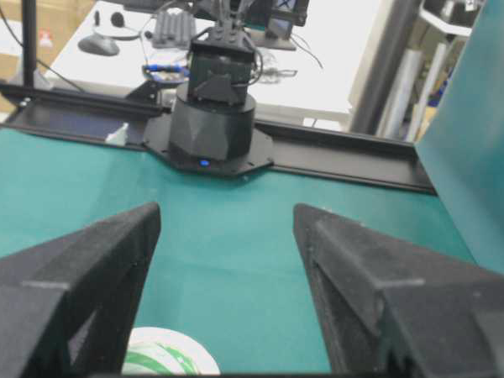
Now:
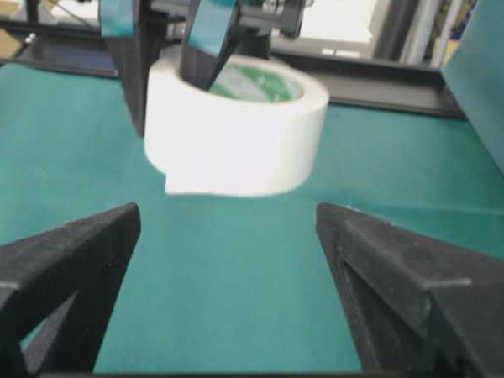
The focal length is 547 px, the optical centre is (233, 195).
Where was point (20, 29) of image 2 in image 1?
[16, 93]
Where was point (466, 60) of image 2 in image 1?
[437, 138]
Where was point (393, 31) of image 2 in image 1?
[373, 96]
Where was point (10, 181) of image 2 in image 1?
[1, 247]
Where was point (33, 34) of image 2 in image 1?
[28, 98]
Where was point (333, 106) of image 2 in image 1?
[312, 178]
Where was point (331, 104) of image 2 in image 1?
[311, 177]
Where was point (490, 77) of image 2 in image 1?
[458, 157]
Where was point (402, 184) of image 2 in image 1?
hidden
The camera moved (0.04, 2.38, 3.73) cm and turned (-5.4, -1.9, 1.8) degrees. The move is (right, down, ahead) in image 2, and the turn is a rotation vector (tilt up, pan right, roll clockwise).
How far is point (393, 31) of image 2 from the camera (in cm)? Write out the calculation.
In image 1: (373, 96)
Lens distortion: small
With the camera's turn undone = (373, 96) rotated by (5.4, 1.9, -1.8) degrees = (392, 36)
Parallax in y = 36 - 31 = 5 px, too small to triangulate
Estimated depth ~ 386.0 cm
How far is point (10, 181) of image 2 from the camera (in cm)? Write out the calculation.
In image 1: (1, 247)
Lens distortion: small
With the camera's turn undone = (1, 247) rotated by (5.4, 1.9, -1.8) degrees = (24, 202)
Parallax in y = 202 - 181 = 21 px
Pixels from centre = 202 - 195 = 7 px
Depth = (focal length * move down - pixels from centre * move ahead) / parallax = (547 * 2.38 - 7 * 3.73) / 21 = (1301.86 - 26.11) / 21 = 1275.75 / 21 = 60.8 cm
